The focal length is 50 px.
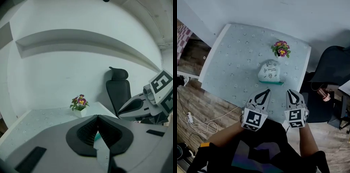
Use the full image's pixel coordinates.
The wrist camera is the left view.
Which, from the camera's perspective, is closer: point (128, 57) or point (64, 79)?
point (64, 79)

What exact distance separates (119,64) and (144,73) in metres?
0.978

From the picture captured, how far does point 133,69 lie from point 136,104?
1.014 m

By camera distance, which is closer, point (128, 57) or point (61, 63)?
point (61, 63)

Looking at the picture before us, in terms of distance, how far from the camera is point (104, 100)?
682 millimetres

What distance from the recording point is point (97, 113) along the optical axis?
1.247ft

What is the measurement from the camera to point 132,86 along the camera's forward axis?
2.589 ft

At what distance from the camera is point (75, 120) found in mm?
80

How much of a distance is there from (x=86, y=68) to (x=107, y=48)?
0.415 metres

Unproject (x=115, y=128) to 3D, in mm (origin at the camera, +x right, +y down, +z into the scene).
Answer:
(33, 53, 51)

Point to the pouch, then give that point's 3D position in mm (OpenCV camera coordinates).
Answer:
(96,137), at (35, 219, 183)

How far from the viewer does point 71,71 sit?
564mm

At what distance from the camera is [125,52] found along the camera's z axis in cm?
68.7

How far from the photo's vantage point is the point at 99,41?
0.563 meters

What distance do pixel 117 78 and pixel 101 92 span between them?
0.254 m

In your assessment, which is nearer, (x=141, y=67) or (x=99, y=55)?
(x=99, y=55)

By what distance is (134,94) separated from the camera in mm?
830

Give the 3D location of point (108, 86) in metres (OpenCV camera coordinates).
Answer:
(0.207, 0.003, 0.485)
